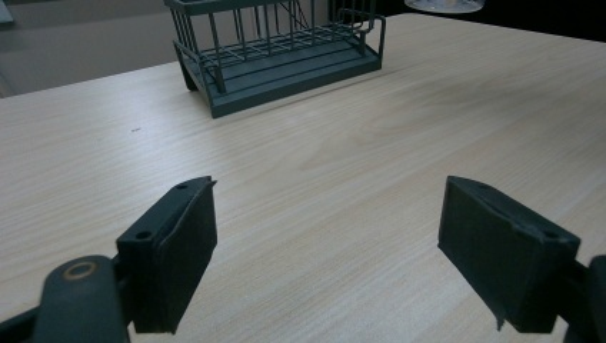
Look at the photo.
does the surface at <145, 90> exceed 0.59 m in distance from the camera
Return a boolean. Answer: False
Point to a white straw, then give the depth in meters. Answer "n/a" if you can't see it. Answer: n/a
